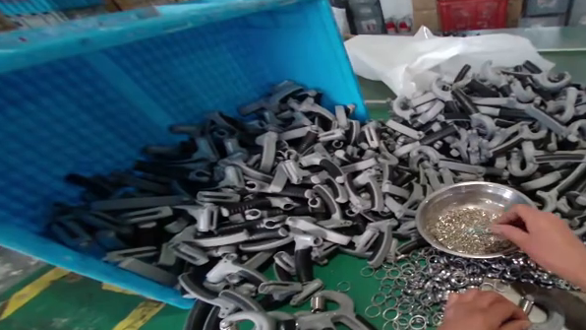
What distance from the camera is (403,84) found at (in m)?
0.93

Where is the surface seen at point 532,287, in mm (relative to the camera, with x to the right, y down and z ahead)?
(297, 214, 300)

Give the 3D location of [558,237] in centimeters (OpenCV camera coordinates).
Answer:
(26.9, 9.6, 24.1)

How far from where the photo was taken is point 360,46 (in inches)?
47.24

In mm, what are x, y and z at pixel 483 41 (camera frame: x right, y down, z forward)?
(518, -484, 834)

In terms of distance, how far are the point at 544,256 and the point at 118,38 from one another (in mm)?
524

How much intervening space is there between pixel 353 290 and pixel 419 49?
0.94 meters

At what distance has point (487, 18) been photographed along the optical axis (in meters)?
2.90

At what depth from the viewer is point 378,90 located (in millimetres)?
1277

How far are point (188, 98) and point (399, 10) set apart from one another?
163.29 inches

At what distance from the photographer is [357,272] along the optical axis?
471 mm

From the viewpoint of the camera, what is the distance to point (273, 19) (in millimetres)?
711

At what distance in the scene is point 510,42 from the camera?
852 mm

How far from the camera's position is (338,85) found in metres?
0.75

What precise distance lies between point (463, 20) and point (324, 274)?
12.167 ft

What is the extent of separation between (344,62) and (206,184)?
1.345 feet

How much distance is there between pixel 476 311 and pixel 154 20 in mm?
541

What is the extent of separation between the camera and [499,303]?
0.25 metres
